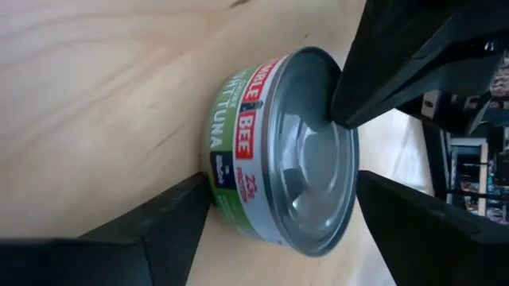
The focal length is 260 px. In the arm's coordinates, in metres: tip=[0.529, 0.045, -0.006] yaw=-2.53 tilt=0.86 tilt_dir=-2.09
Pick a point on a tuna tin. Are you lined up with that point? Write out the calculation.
Tuna tin: at (281, 154)
Where the gripper would land if it went straight down: (279, 187)
Gap right in the picture ≈ -0.014 m
Gap up in the picture ≈ 0.015 m
Picture right, in the arm's axes = (cos(yaw), sin(yaw)) = (cos(-2.53), sin(-2.53)) = (-0.819, -0.574)
Picture up, in the arm's axes = (-sin(yaw), cos(yaw)) = (0.574, -0.819)
Move = gap right × picture right + gap up × picture up = -0.014 × (-0.819, -0.574) + 0.015 × (0.574, -0.819) = (0.020, -0.004) m
Goal = tip + move = (0.529, 0.045) + (0.020, -0.004) = (0.549, 0.041) m
Distance to move = √(0.020² + (-0.004)²) = 0.02040 m
Lined up (within 0.02 m)? 0.02040 ≥ 0.02, so no
